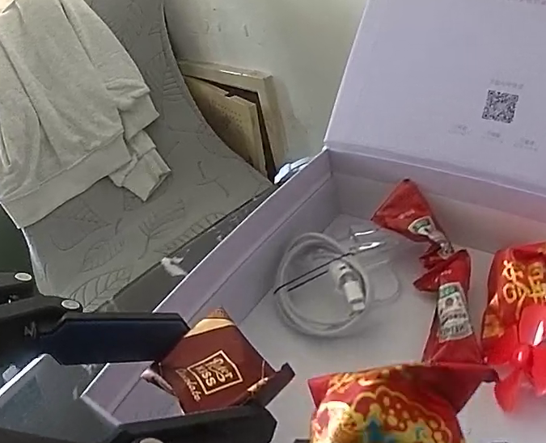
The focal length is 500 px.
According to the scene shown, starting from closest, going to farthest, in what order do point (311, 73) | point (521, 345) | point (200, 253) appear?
point (521, 345), point (200, 253), point (311, 73)

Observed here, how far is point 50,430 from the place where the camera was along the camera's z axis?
0.909 feet

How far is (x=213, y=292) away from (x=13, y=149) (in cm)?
68.2

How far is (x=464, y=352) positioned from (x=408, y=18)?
0.219 metres

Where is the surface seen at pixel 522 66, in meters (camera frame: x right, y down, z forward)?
(0.139, -0.098, 0.259)

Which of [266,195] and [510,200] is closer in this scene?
[510,200]

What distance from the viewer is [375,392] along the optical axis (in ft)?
0.325

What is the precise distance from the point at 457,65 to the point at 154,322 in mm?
229

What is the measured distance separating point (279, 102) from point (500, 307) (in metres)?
0.749

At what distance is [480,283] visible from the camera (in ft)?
0.906

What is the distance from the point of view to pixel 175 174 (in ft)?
3.087

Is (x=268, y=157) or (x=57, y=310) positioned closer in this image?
(x=57, y=310)

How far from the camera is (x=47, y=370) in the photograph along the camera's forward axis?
1.046ft

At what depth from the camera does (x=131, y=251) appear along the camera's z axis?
2.813 feet

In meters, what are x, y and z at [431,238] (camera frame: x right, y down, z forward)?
(0.092, 0.009, 0.281)

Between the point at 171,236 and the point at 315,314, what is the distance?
0.621 m

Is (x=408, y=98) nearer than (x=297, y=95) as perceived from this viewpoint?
Yes

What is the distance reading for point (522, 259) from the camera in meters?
0.245

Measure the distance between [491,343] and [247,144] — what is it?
0.844m

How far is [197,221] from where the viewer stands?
2.920 feet

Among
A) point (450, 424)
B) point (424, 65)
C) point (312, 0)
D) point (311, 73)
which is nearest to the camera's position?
point (450, 424)

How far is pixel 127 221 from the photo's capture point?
2.929ft

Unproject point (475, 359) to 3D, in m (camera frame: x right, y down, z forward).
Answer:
(0.102, 0.069, 0.230)
